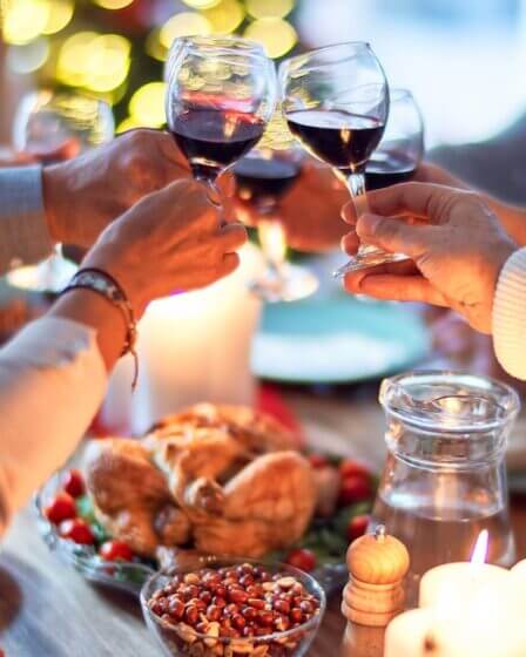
Q1. Order the serving platter at x=142, y=568 and the teal plate at x=338, y=340 by distance to the camera: which is closest?
A) the serving platter B) the teal plate
A1. A)

Q2. Order the surface at x=209, y=471 and the bowl of pomegranate seeds at x=233, y=608 by distance to the camera: which is closest?
A) the bowl of pomegranate seeds at x=233, y=608 B) the surface at x=209, y=471
A2. A)

Q3. Order the surface at x=215, y=334 and the surface at x=86, y=533 by distance to the camera: which is closest?
A) the surface at x=215, y=334 B) the surface at x=86, y=533
A3. B)

Q4. From this vantage point, how far off is the surface at x=96, y=300?
A) 5.0 feet B) 8.4 feet C) 3.0 feet D) 1.8 feet
A4. A)

Q5. Distance from the teal plate at x=338, y=340 to the bowl of pomegranate seeds at x=233, y=608?
A) 7.4 feet B) 1.6 feet C) 3.4 feet
A5. C)

Q6. Not the pixel distance, the real one: how far is the surface at x=86, y=533 from the serving platter at x=142, y=568?
A) 0.3 feet B) 0.4 feet
A6. B)

